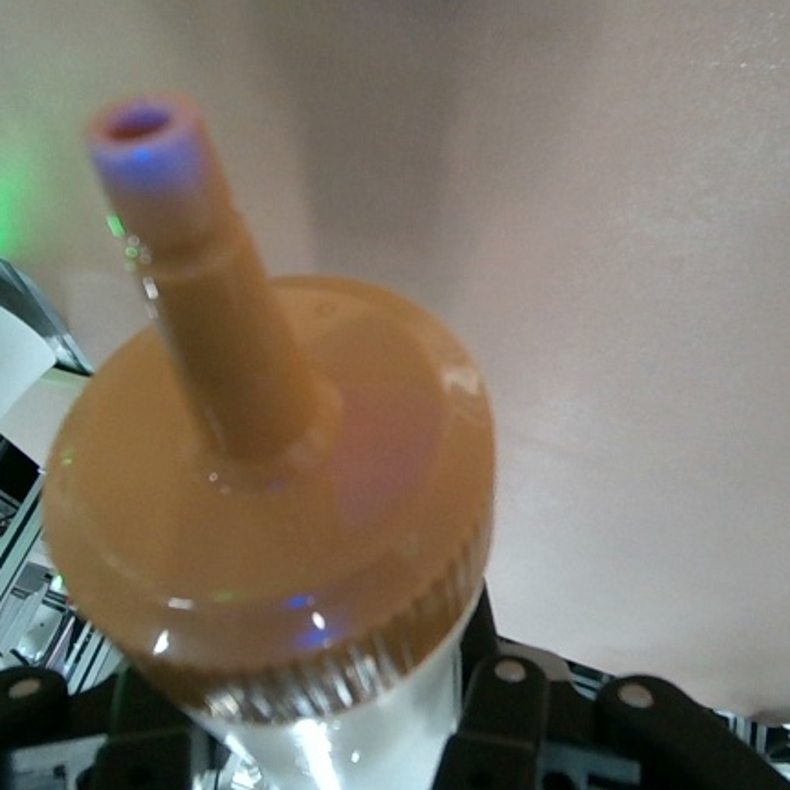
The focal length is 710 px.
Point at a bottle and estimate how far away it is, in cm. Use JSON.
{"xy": [268, 492], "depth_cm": 8.2}
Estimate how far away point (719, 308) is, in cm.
29.1
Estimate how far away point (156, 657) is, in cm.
7.7
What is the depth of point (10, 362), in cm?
53.7
